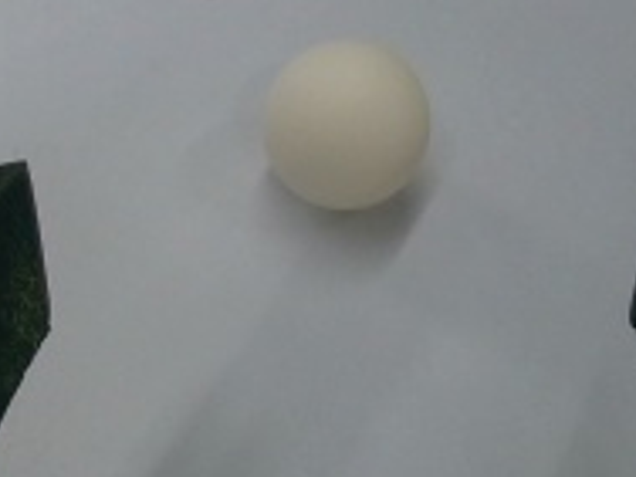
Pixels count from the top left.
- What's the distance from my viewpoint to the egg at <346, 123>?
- 6.3 in
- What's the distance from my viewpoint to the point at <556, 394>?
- 6.6 in
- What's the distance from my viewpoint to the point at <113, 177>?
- 7.3 in
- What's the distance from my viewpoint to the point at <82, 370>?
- 6.2 in
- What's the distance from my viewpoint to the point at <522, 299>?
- 7.1 in
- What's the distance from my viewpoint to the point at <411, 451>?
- 6.2 in
